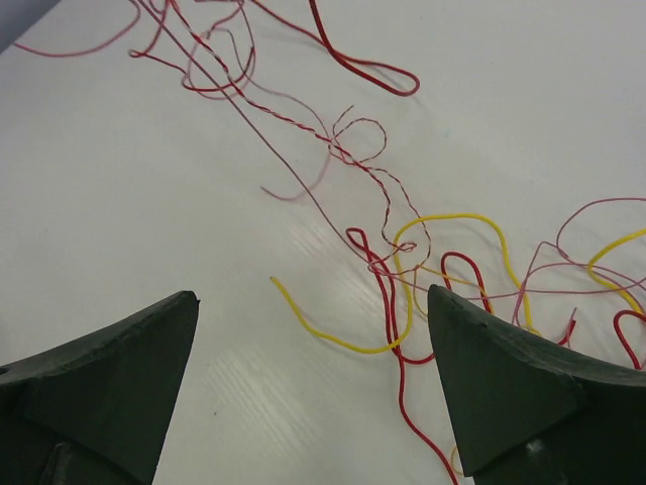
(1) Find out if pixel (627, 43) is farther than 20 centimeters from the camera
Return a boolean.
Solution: true
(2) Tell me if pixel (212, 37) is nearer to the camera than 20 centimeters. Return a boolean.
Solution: false
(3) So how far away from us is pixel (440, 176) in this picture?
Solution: 32.0 centimeters
